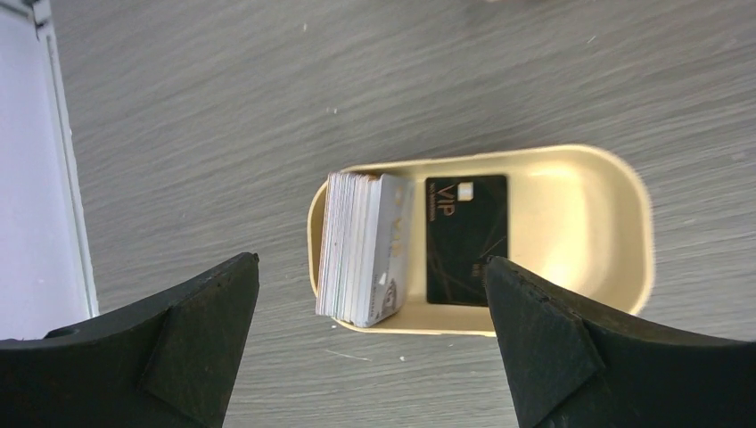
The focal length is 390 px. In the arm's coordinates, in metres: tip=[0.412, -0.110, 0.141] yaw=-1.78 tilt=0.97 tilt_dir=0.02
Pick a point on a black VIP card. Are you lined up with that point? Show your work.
Black VIP card: pixel (465, 200)
Going straight down, the gripper lands at: (430, 252)
Error right in the picture: about 0.024 m
Error up in the picture: about 0.035 m
Picture right, in the arm's axes = (cos(yaw), sin(yaw)) = (cos(-1.78), sin(-1.78)) = (-0.208, -0.978)
Picture up, in the arm's axes = (-sin(yaw), cos(yaw)) = (0.978, -0.208)
Move = error right * picture right + error up * picture up = 0.024 * (-0.208, -0.978) + 0.035 * (0.978, -0.208) = (0.029, -0.031) m
Goal = tip + move = (0.412, -0.110) + (0.029, -0.031) = (0.441, -0.141) m
Distance to move = sqrt(0.029^2 + (-0.031)^2) = 0.042 m
Lined up (within 0.02 m)? 0.042 >= 0.02, so no
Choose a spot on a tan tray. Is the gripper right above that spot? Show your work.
Tan tray: pixel (581, 240)
Going straight down, the gripper lands at: (430, 252)
Error right in the picture: about 0.093 m
Error up in the picture: about 0.008 m
Picture right, in the arm's axes = (cos(yaw), sin(yaw)) = (cos(-1.78), sin(-1.78)) = (-0.208, -0.978)
Picture up, in the arm's axes = (-sin(yaw), cos(yaw)) = (0.978, -0.208)
Move = error right * picture right + error up * picture up = 0.093 * (-0.208, -0.978) + 0.008 * (0.978, -0.208) = (-0.012, -0.093) m
Goal = tip + move = (0.412, -0.110) + (-0.012, -0.093) = (0.400, -0.203) m
Distance to move = sqrt((-0.012)^2 + (-0.093)^2) = 0.094 m
Lined up (within 0.02 m)? 0.094 >= 0.02, so no
